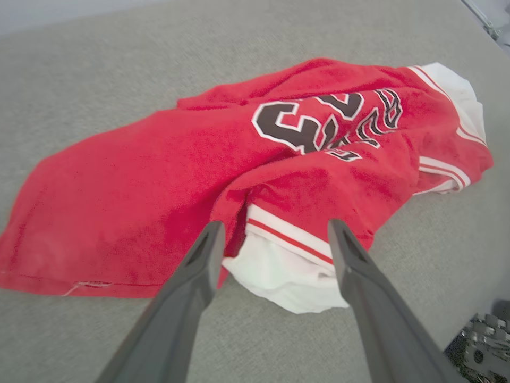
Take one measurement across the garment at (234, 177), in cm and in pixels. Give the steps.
Actual size ≈ 44.5 cm
Opposite edges: (20, 191), (492, 161)
Size in pixels = √((492 - 20)² + (191 - 161)²) = 473 px
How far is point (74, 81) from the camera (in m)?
0.23
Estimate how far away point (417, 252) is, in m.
0.27
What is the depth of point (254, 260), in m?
0.17
